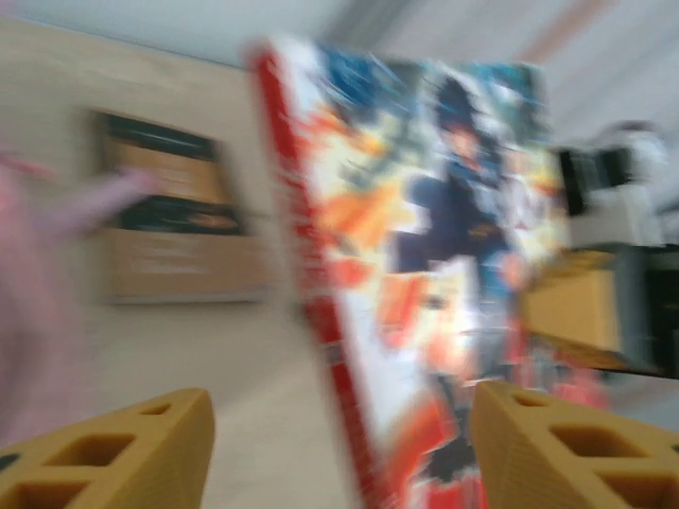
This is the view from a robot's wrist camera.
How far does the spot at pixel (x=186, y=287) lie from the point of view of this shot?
About 0.345 meters from the camera.

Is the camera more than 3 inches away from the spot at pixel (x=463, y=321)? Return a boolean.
True

